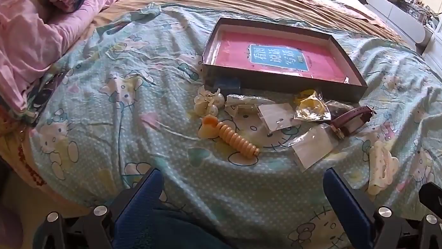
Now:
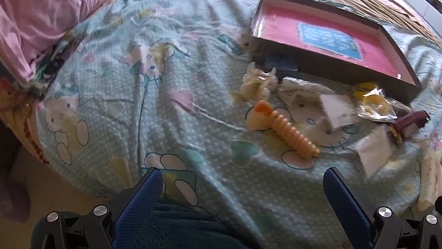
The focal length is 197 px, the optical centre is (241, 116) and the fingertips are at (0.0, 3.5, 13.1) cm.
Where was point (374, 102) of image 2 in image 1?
[309, 105]
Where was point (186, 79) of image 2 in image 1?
[153, 104]
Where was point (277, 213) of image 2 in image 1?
[229, 202]
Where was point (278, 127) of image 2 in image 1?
[223, 134]
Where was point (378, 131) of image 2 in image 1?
[315, 129]
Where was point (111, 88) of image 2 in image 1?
[94, 114]
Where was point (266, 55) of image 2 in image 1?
[216, 78]
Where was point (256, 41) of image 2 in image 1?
[206, 67]
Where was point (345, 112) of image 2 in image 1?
[283, 117]
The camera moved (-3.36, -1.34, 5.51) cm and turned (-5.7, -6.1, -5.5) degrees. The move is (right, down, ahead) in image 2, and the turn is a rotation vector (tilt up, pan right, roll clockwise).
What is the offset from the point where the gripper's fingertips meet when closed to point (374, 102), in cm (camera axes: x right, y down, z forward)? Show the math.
In image 1: (309, 105)
Lens distortion: too large to triangulate
Depth ≈ 19.9 cm
Right of the camera ≈ 16.1 cm
Down from the camera ≈ -1.7 cm
From the fingertips = (right, down, depth) - fingertips = (16.1, -1.7, 19.9) - (0.0, 3.5, 13.1) = (16.1, -5.2, 6.8) cm
Between the fingers? no
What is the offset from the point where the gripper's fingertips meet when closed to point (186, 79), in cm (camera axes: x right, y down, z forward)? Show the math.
In image 1: (153, 104)
Lens distortion: small
With the camera's turn undone = (153, 104) rotated by (5.7, 6.1, 5.5) degrees = (179, 78)
Parallax in x = 179 - 186 = -7 px, too small to triangulate
Depth ≈ 23.1 cm
Right of the camera ≈ -6.7 cm
Down from the camera ≈ -4.5 cm
From the fingertips = (right, down, depth) - fingertips = (-6.7, -4.5, 23.1) - (0.0, 3.5, 13.1) = (-6.7, -8.0, 10.0) cm
Between the fingers? no
